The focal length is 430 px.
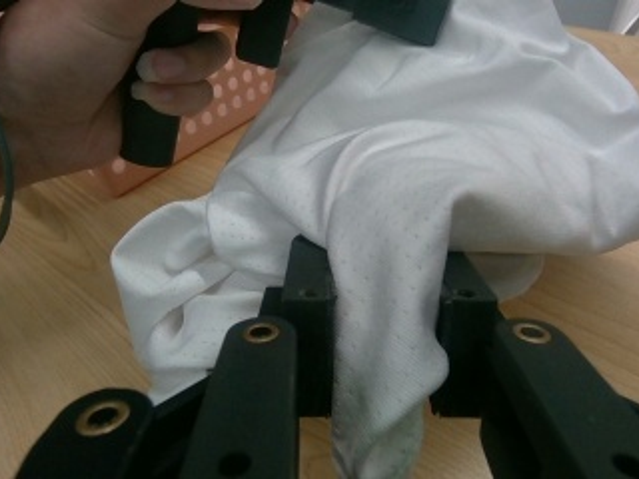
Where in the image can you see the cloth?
(428, 170)

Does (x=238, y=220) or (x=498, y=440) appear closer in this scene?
(x=498, y=440)

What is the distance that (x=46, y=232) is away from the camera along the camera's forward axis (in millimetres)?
284

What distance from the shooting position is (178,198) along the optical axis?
0.297 meters

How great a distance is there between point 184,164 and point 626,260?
0.952 ft

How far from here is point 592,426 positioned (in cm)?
5.2

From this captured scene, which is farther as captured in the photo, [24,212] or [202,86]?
[24,212]

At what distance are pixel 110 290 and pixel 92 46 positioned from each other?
0.130m

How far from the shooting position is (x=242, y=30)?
0.684ft

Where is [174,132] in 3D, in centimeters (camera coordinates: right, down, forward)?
(-7.0, -5.2, 21.3)

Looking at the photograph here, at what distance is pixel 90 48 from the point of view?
0.556ft

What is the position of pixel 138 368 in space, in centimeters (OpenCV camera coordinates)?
(-8.5, 6.1, 20.6)

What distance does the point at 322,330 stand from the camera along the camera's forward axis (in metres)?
0.077

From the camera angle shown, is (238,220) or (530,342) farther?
(238,220)

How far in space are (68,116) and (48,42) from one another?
33 mm

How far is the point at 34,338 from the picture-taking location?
8.83 inches

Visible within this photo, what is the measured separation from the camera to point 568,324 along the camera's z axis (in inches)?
7.87

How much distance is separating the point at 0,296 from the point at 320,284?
0.246 m
